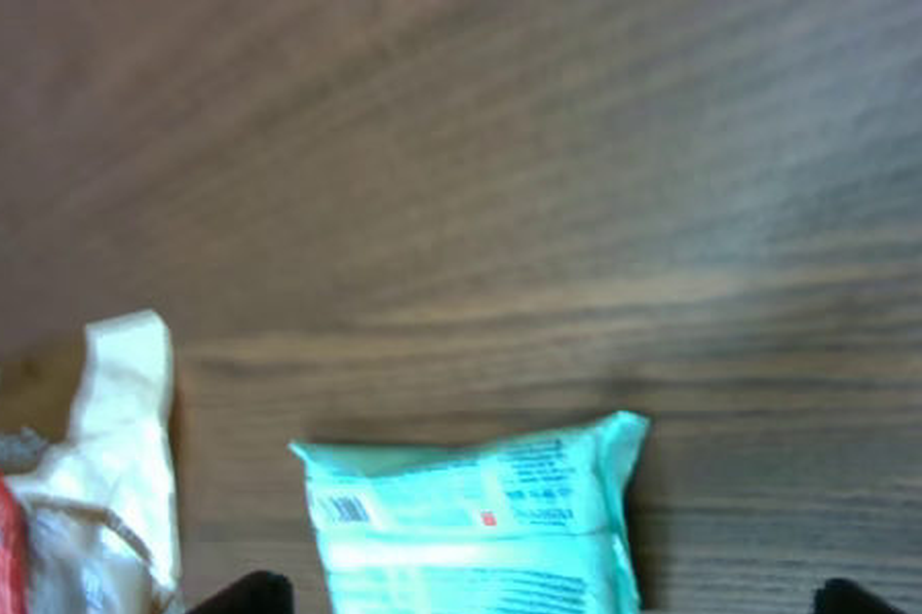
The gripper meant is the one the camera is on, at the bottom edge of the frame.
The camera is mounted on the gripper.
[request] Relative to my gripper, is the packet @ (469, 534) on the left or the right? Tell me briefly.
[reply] My answer: left.
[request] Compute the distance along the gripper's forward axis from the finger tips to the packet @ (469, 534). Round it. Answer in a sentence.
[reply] It's 9cm.
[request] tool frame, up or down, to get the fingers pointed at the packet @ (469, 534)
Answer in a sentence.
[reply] The gripper should go down.
